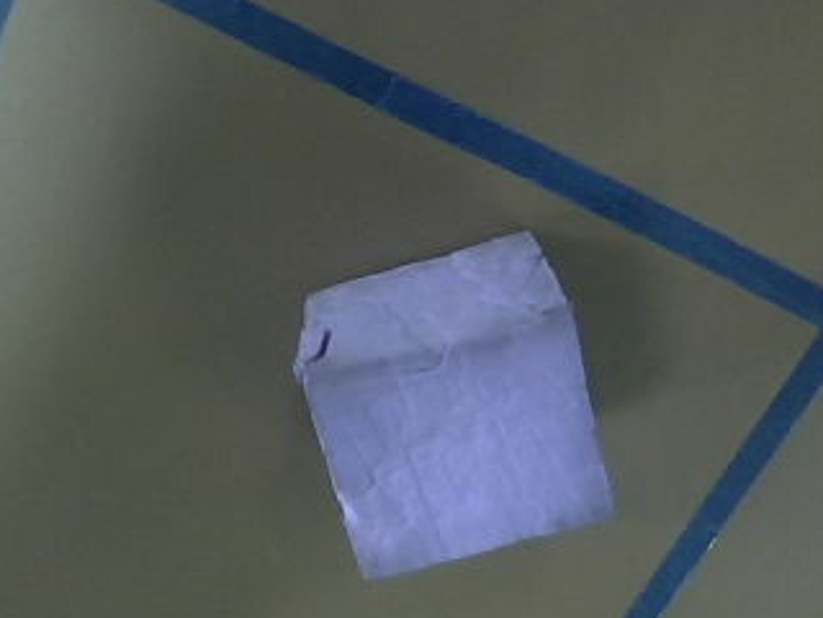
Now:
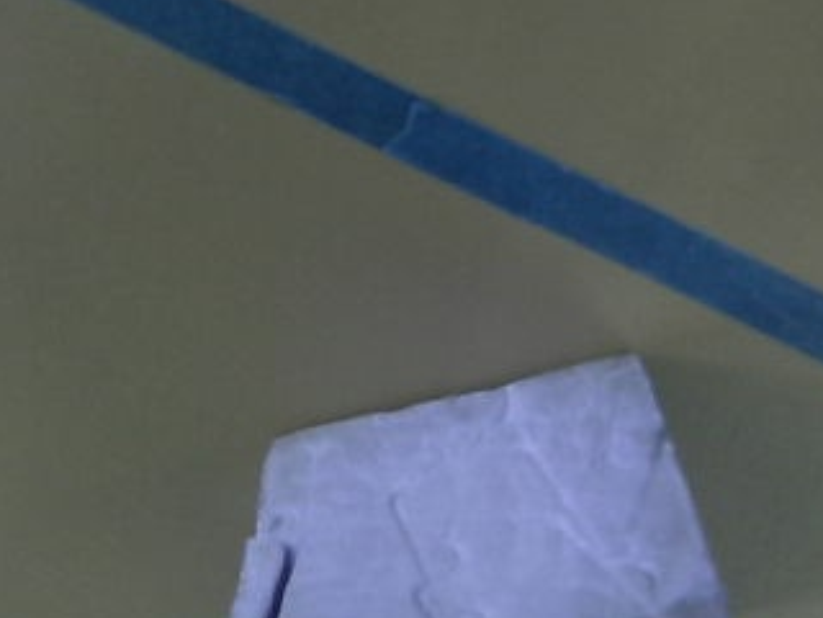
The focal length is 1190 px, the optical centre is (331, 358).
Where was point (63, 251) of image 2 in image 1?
[184, 173]
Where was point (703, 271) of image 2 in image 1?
[564, 178]
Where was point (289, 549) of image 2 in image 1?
[327, 330]
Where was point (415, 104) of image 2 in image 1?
[392, 78]
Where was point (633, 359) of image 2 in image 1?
[526, 232]
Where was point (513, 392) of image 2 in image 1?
[455, 255]
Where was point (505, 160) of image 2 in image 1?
[445, 112]
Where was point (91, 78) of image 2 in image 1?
[207, 66]
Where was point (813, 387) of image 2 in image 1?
[635, 252]
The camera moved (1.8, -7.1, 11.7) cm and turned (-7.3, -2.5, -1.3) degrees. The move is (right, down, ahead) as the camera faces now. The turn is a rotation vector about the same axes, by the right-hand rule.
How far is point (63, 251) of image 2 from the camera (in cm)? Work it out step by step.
In image 1: (184, 173)
Lens distortion: small
Corrected for the turn = (184, 173) rotated by (7.3, 2.5, 1.3) degrees = (239, 12)
Parallax in y = 12 − 251 = -239 px
Pixels from centre = 12 − 358 = -346 px
Depth = (focal length × move down − pixels from centre × move ahead) / parallax = (1190 × (-7.1) − (-346) × 11.7) / (-239) = (-8449 − (-4048.2)) / (-239) = -4400.8 / (-239) = 18.4 cm
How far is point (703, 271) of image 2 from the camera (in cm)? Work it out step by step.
In image 1: (564, 178)
Lens distortion: small
Corrected for the turn = (564, 178) rotated by (7.3, 2.5, 1.3) degrees = (632, 23)
Parallax in y = 23 − 271 = -248 px
Pixels from centre = 23 − 358 = -335 px
Depth = (focal length × move down − pixels from centre × move ahead) / parallax = (1190 × (-7.1) − (-335) × 11.7) / (-248) = (-8449 − (-3919.5)) / (-248) = -4529.5 / (-248) = 18.3 cm
